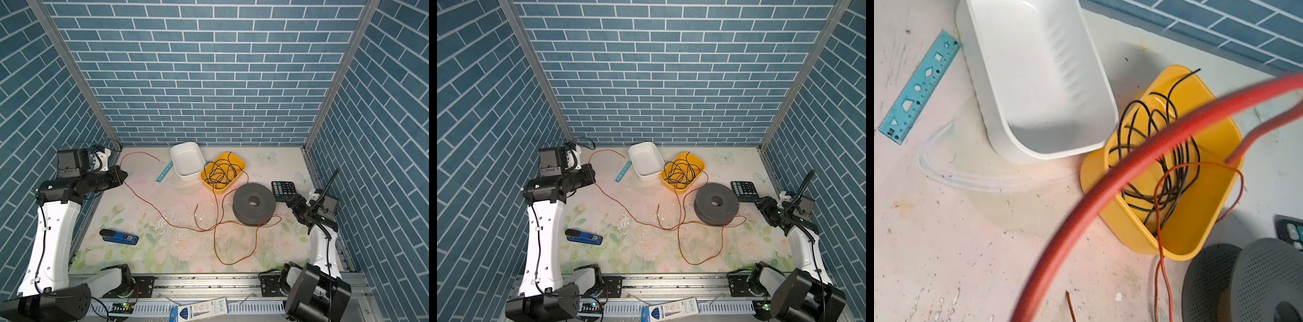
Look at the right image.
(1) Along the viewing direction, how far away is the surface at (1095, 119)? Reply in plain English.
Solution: Measured from the camera, the surface at (1095, 119) is 52.0 centimeters away.
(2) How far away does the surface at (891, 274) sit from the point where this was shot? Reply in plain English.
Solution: The surface at (891, 274) sits 35.1 centimeters from the camera.
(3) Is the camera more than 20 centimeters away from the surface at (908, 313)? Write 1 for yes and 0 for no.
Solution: 1
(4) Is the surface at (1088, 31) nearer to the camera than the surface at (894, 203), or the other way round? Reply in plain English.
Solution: Between the surface at (894, 203) and the surface at (1088, 31), the one closer to the camera is the surface at (894, 203).
